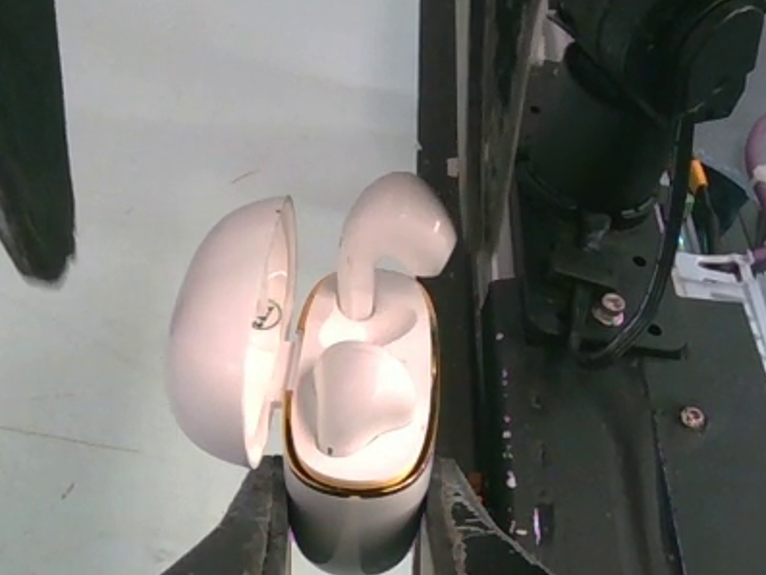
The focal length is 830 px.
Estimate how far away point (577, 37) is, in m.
0.32
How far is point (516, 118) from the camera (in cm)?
12.3
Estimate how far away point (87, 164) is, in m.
0.36
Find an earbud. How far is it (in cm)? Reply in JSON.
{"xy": [396, 226], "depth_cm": 13.4}
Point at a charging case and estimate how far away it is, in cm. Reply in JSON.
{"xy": [259, 354], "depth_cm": 11.4}
